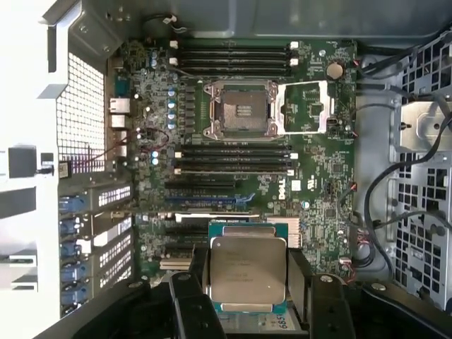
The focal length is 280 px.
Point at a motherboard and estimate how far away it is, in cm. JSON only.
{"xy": [244, 123], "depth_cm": 35.6}
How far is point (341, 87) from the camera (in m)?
0.356
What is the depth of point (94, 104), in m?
0.298
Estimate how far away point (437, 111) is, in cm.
27.4
